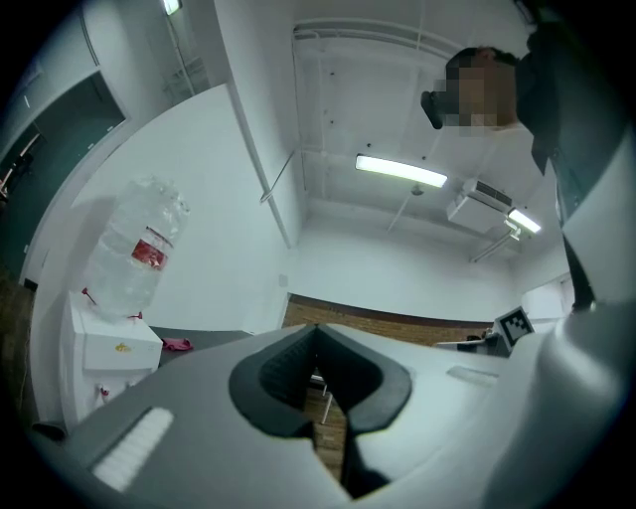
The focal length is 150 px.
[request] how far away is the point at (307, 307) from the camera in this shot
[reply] 2.30 meters
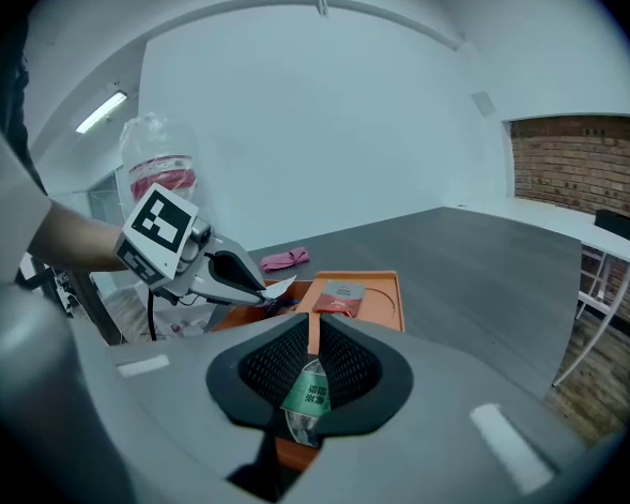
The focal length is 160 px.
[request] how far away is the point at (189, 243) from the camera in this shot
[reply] 0.15 meters
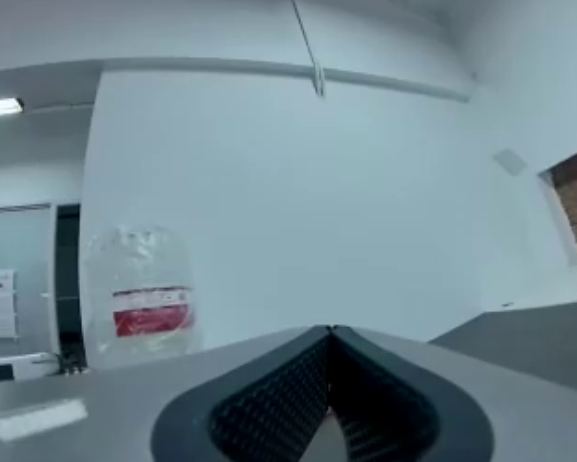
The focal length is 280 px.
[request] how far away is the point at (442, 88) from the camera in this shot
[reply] 1.42 meters
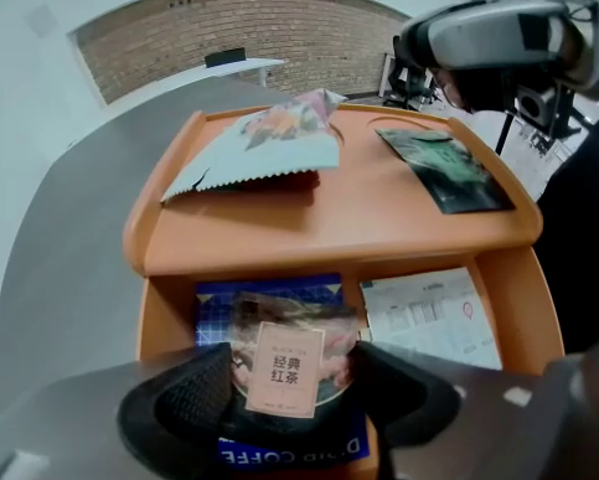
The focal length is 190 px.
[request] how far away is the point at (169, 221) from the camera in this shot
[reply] 0.07 meters
